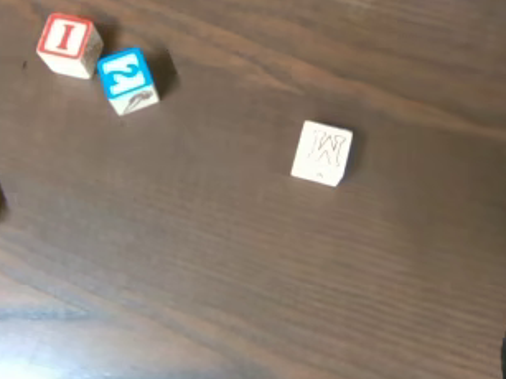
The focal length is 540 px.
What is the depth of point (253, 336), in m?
0.33
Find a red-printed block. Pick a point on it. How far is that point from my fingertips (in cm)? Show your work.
Where the fingertips would meet: at (232, 353), depth ≈ 9.5 cm
Red-printed block: at (71, 43), depth ≈ 34.9 cm
Forward = object depth - fingertip depth = 34.9 - 9.5 = 25.4 cm
Right of the fingertips ≈ -10.6 cm
Down from the fingertips ≈ -10.9 cm
Total distance = √(forward² + right² + down²) = √(25.4² + (-10.6)² + (-10.9)²) = 29.6 cm
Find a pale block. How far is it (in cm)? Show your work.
Position in the image: (322, 159)
Opposite edges: (315, 180), (329, 125)
Apparent size = √((329 - 315)² + (180 - 125)²) = 57 px
True size ≈ 3.4 cm
Depth = focal length · true size / apparent size = 540 · 3.4 / 57 = 32.2 cm
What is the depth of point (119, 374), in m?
0.32
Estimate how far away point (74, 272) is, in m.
0.34
